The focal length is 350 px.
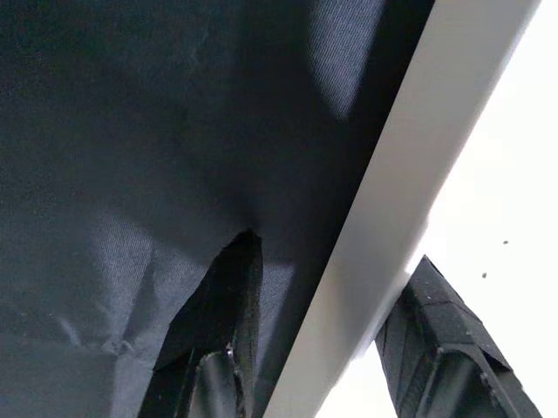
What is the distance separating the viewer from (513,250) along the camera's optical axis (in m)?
0.115

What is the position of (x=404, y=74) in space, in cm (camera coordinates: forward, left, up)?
(8.4, -3.0, 3.1)

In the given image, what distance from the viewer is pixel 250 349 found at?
75 millimetres

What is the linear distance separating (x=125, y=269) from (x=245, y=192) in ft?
0.158

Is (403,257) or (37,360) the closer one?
(403,257)

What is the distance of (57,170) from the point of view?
0.091m

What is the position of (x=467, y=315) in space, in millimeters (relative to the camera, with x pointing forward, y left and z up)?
(66, -36, -22)

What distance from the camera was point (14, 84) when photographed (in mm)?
80

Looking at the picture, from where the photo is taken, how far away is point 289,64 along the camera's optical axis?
8.2cm

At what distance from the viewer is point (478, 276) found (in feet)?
0.391

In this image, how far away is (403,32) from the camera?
7.9 centimetres

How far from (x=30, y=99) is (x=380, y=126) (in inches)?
3.33

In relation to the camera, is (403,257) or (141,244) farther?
(141,244)

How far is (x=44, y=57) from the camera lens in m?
0.078

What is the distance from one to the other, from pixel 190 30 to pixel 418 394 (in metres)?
0.088

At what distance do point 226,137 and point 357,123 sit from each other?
3.4 centimetres

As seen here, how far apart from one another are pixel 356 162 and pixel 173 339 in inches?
2.37

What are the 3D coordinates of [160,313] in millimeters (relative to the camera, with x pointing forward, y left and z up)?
(117, 40, -37)

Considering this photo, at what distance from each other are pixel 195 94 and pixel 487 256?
105mm

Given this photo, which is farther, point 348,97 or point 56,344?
point 56,344

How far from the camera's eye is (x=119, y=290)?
11.4 cm
